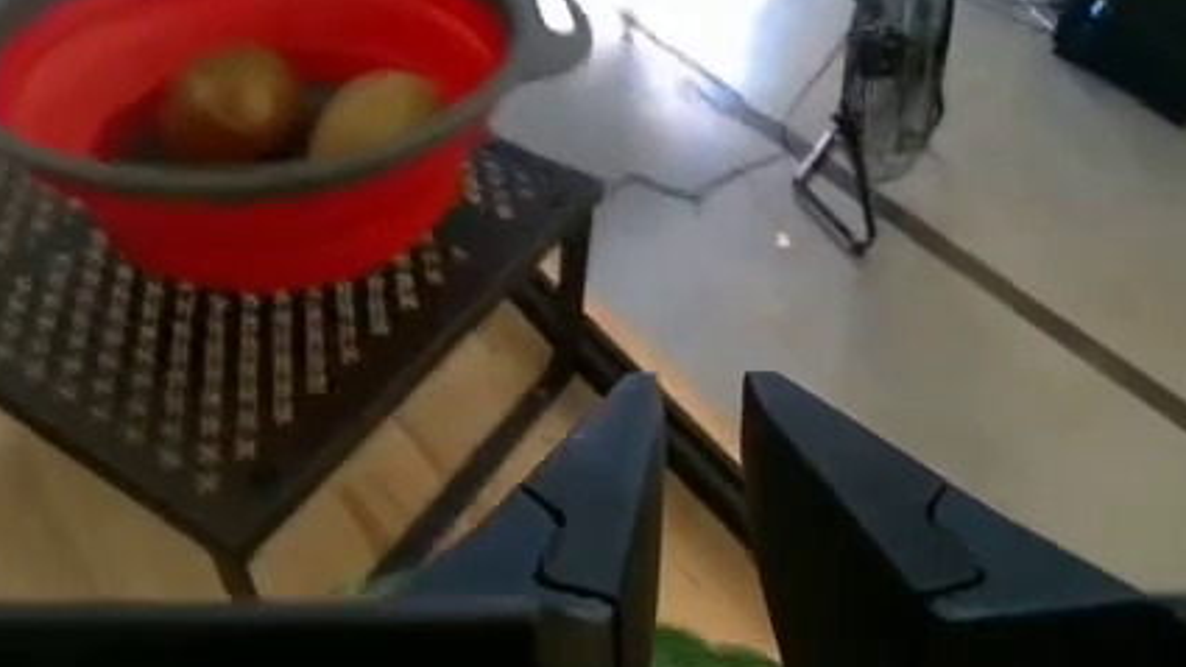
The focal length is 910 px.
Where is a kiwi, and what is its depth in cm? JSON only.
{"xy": [383, 104], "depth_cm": 34.3}
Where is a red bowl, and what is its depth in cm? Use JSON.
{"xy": [62, 48], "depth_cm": 34.8}
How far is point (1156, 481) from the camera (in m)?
1.54
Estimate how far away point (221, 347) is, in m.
0.32
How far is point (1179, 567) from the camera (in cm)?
142.1
